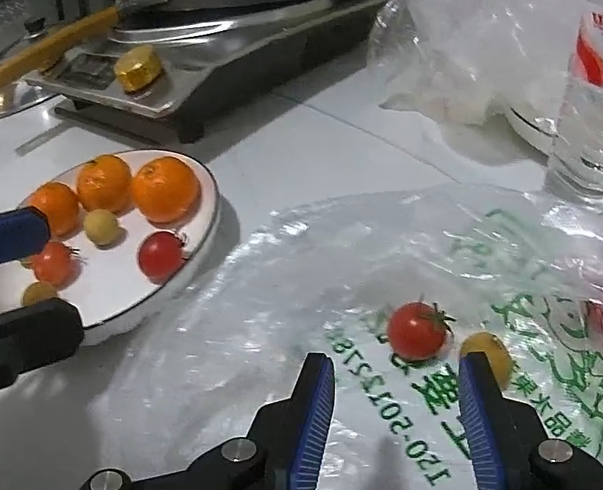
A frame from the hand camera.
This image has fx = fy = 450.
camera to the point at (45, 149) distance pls About 43.8 cm from the camera.
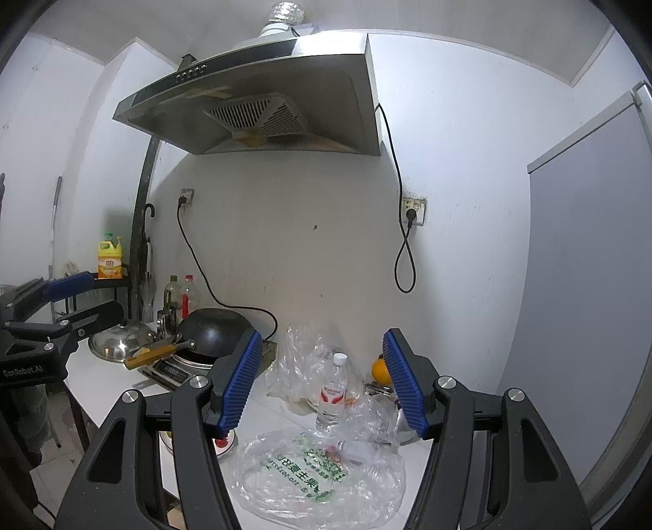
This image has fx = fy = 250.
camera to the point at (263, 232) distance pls About 94.3 cm from the camera.
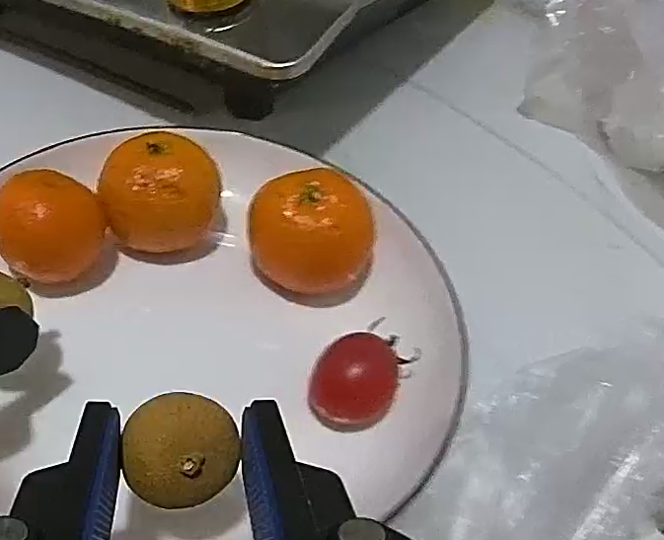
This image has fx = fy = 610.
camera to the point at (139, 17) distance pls About 23.7 cm from the camera.
